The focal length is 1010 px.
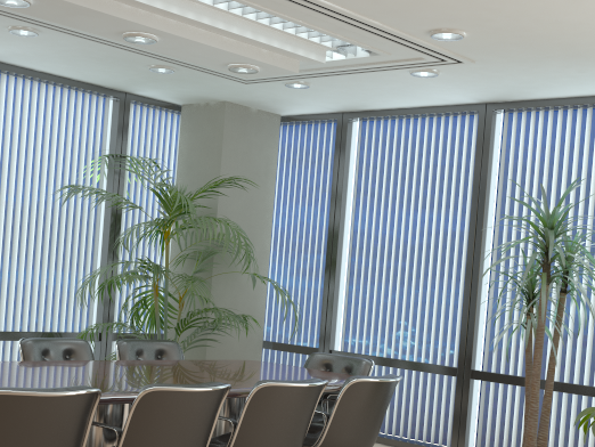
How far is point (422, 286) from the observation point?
9.05m

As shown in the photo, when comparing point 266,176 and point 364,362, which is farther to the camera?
point 266,176

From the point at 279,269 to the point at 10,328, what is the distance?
286 cm

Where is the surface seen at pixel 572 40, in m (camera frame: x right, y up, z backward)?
(1.70, 1.12, -6.44)

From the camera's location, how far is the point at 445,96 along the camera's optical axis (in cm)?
855

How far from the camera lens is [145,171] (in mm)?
9643

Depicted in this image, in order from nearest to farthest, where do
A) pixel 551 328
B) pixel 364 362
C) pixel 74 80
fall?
1. pixel 364 362
2. pixel 551 328
3. pixel 74 80

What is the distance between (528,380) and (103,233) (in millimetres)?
4125

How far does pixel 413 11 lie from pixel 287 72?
1302 mm

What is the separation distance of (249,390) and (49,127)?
390cm

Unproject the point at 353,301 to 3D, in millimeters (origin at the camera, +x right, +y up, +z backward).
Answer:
(530, -741, -9519)

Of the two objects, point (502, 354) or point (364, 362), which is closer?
point (364, 362)

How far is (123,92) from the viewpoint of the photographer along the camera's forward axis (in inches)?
370

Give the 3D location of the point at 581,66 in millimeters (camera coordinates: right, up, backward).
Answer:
(1944, 1067, -7141)

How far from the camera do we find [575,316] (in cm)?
819

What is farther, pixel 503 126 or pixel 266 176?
pixel 266 176

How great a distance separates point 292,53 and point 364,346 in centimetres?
349

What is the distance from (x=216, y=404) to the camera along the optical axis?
205 inches

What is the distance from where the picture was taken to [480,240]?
28.3 ft

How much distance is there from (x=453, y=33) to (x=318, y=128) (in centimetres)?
374

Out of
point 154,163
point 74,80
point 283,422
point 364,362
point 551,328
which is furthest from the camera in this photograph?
point 154,163

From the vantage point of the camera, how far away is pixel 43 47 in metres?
7.67

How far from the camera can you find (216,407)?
5.23m
